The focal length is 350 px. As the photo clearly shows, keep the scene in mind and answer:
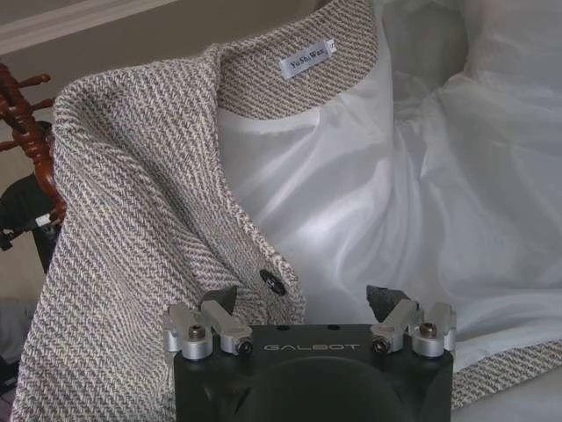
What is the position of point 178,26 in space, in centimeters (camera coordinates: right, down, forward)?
(-91.1, -165.0, 300.2)

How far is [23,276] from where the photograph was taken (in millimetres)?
3215

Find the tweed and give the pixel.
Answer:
(133, 221)

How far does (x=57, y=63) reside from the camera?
2.742 metres

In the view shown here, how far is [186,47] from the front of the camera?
3.405 meters

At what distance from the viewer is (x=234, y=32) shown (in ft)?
11.498

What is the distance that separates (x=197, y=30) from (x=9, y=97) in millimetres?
2485

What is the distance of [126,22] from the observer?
8.686 feet

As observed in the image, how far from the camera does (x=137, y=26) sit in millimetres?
2752

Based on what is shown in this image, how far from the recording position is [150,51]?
10.399ft

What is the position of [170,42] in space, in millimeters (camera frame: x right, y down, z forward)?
(-1038, -1600, 3179)

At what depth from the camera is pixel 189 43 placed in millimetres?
3343
